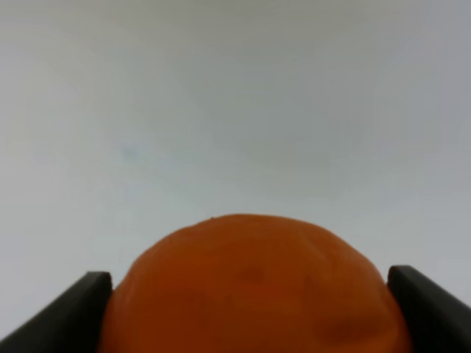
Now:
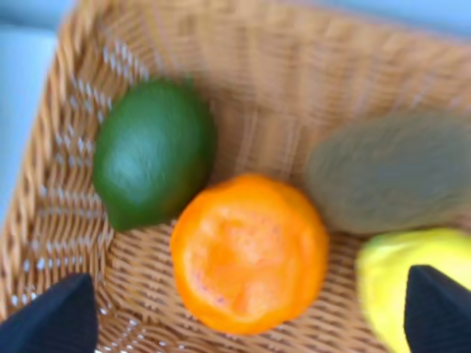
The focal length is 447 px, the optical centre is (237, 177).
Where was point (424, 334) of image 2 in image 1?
on the gripper
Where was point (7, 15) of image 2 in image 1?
out of view
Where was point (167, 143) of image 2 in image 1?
out of view
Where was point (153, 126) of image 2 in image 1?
out of view
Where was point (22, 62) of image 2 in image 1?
out of view
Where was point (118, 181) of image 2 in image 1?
out of view
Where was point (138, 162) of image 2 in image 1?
out of view
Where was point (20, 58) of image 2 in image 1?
out of view
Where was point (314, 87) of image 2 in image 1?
out of view
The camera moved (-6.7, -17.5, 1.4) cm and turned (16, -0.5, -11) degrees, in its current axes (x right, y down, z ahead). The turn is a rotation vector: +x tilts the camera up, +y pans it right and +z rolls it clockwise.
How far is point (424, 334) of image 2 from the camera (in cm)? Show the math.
Same point in image 1: it moves with the camera, so can't triangulate
Depth ≈ 10.9 cm
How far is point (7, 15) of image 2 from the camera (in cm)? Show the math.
Same point in image 1: out of view, so can't triangulate
Depth ≈ 30.4 cm
